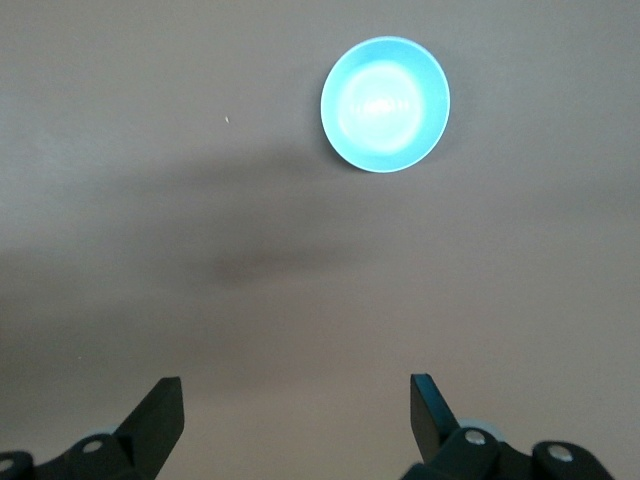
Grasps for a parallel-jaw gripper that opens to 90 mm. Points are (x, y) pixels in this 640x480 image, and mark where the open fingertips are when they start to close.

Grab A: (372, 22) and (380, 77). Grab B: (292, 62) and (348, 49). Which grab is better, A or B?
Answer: A

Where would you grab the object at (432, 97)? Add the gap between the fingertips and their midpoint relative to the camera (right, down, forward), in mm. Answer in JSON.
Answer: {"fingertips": [[394, 141], [407, 174]], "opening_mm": 37, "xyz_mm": [82, -87, 402]}

